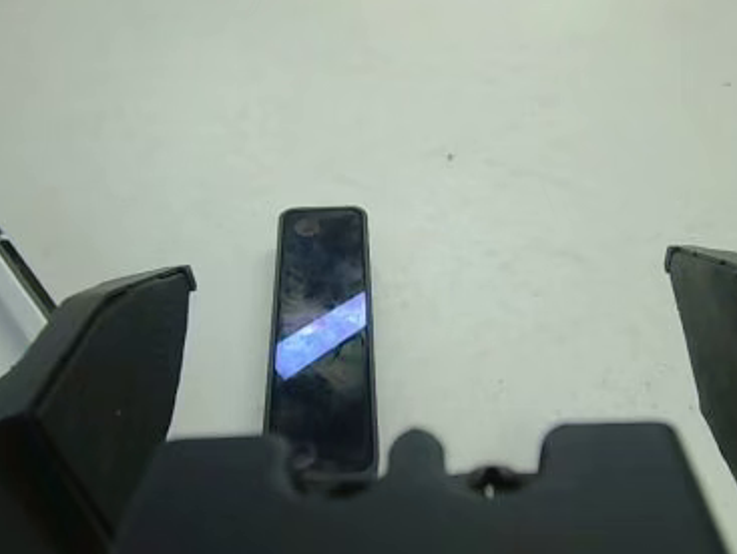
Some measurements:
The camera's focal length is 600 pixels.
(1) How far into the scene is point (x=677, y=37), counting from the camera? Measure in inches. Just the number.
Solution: 11.2
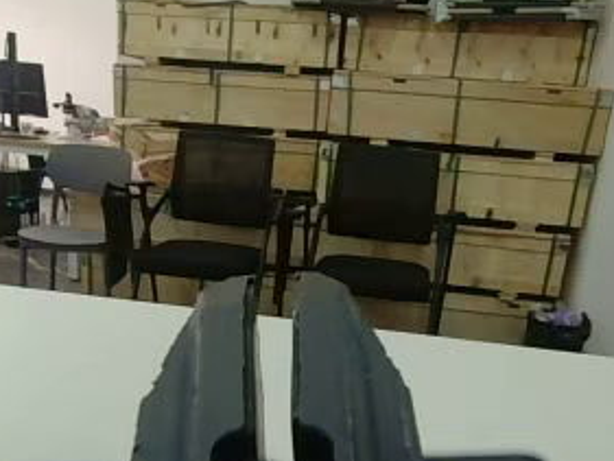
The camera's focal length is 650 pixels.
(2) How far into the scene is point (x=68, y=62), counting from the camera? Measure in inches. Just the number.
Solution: 173.5
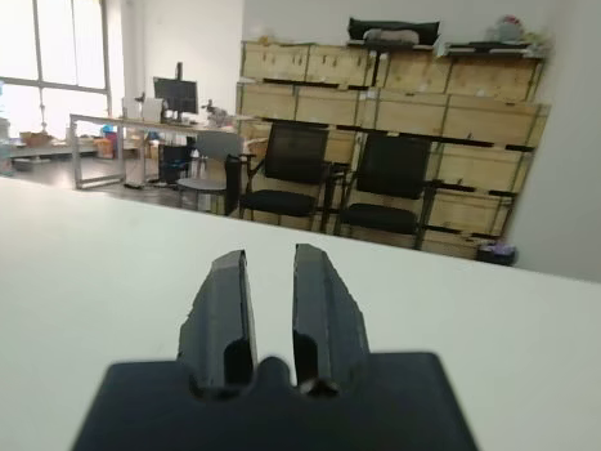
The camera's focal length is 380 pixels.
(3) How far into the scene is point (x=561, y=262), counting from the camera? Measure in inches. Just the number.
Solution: 83.3
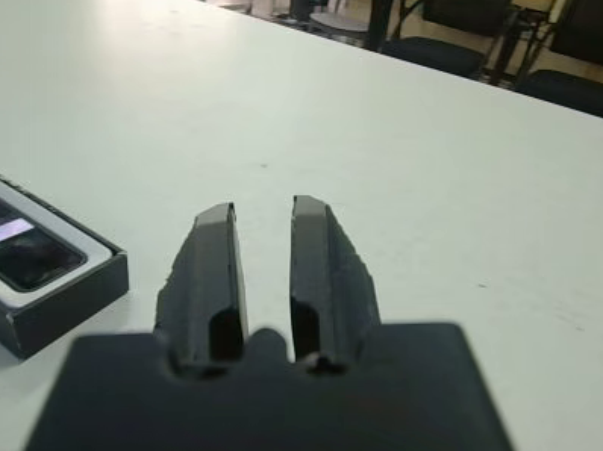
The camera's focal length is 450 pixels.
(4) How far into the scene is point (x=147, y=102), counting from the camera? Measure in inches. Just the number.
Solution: 14.3
